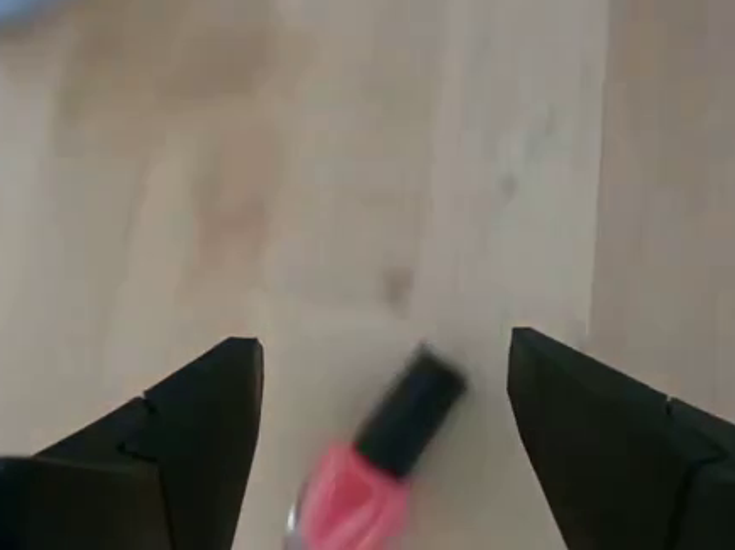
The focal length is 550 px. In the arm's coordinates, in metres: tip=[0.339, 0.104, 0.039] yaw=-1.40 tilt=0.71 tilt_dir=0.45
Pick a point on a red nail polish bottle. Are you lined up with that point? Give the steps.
Red nail polish bottle: pixel (371, 452)
Where the gripper would land if lowered straight down: (405, 367)
Error right in the image ~ -0.008 m
Error up in the image ~ -0.020 m
Image right, in the arm's axes = (cos(yaw), sin(yaw)) = (cos(-1.40), sin(-1.40)) = (0.170, -0.985)
Image up, in the arm's axes = (-sin(yaw), cos(yaw)) = (0.985, 0.170)
Move = error right * image right + error up * image up = -0.008 * (0.170, -0.985) + (-0.020) * (0.985, 0.170) = (-0.021, 0.004) m
New position = tip + move = (0.339, 0.104) + (-0.021, 0.004) = (0.318, 0.108) m
Length of the move = sqrt((-0.021)**2 + 0.004**2) = 0.021 m
Lined up (within 0.02 m)? 0.021 >= 0.02, so no
